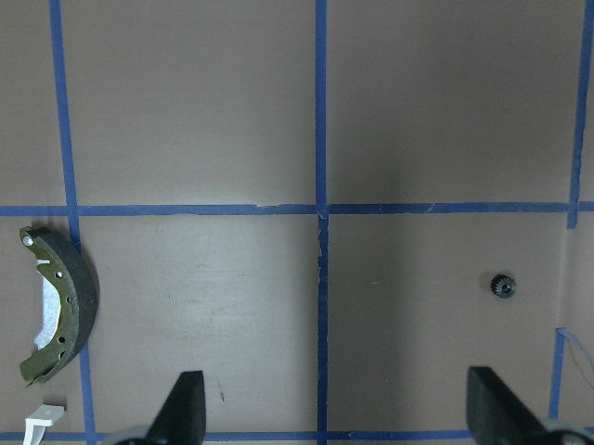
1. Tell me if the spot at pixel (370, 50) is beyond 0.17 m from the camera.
yep
